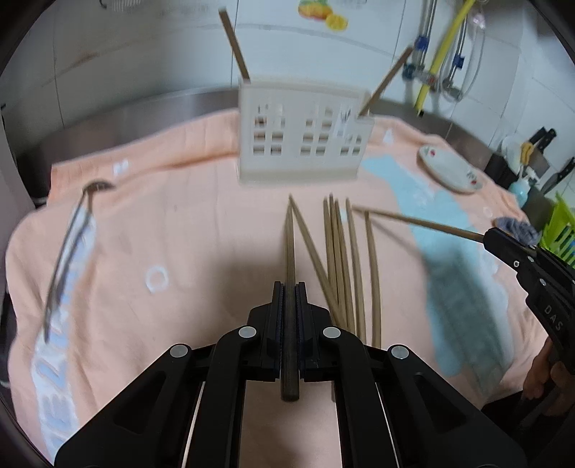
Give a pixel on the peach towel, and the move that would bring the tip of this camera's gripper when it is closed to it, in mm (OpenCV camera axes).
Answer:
(179,223), offset (-127, -46, 103)

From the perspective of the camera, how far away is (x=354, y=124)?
264 millimetres

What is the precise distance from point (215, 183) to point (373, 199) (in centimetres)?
23.3

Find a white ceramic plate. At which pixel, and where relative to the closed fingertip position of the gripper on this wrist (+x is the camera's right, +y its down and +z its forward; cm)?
(449,167), offset (41.4, -20.6, 31.7)

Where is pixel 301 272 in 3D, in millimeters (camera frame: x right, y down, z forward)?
(12, 38, 214)

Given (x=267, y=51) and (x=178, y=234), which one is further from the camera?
(x=267, y=51)

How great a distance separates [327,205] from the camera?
28.6cm

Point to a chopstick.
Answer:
[289,248]

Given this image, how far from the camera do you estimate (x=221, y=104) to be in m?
0.296

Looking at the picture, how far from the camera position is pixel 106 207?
0.228 meters

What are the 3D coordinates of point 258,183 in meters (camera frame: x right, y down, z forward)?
(-0.043, -0.069, 0.301)

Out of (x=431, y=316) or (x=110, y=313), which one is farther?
(x=431, y=316)

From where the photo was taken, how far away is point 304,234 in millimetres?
248

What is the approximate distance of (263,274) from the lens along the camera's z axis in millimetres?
208

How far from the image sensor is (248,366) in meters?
0.064

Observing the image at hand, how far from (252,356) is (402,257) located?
231 millimetres

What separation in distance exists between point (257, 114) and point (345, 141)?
0.420 feet

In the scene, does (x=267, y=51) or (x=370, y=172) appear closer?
(x=267, y=51)

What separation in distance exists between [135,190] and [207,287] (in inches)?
7.57

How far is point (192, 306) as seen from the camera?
174 mm

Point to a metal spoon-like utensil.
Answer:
(96,187)
